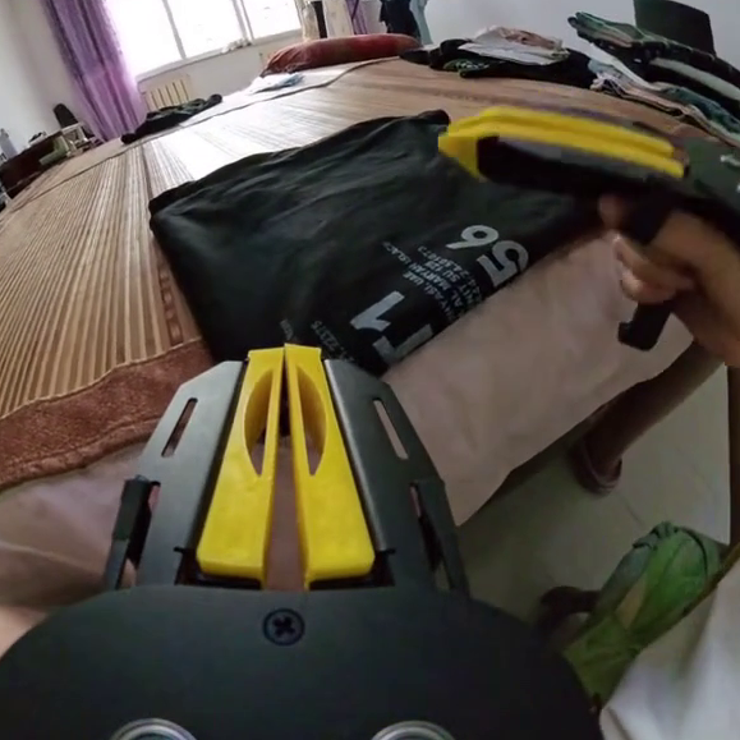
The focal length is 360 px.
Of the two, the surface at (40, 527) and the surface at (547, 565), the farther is the surface at (547, 565).
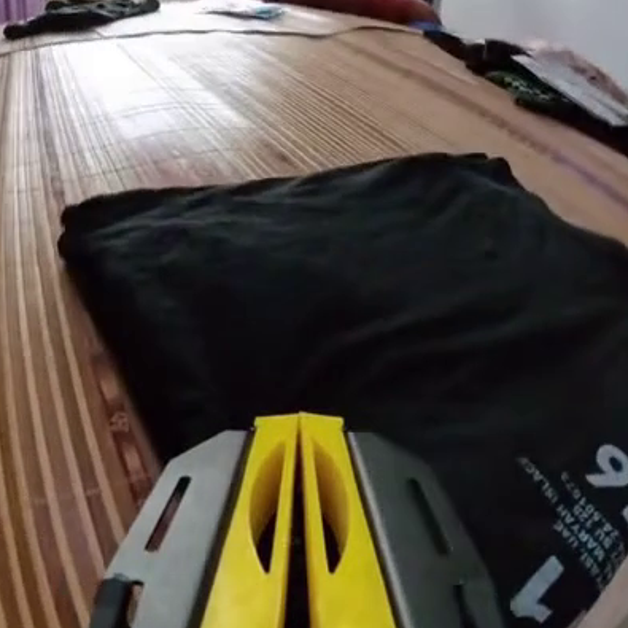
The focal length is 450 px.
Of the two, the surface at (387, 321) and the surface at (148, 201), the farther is the surface at (148, 201).
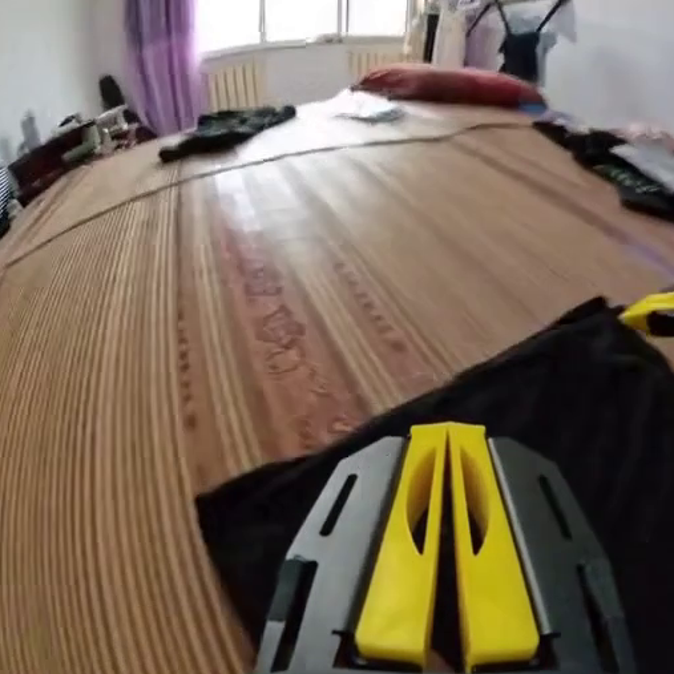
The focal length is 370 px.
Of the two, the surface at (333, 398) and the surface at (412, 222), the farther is the surface at (412, 222).
